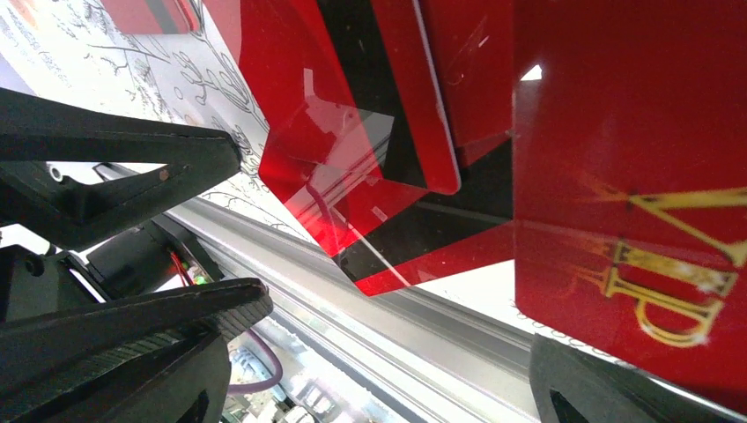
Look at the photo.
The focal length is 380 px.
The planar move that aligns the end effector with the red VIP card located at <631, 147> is 0.025 meters right and 0.061 meters up.
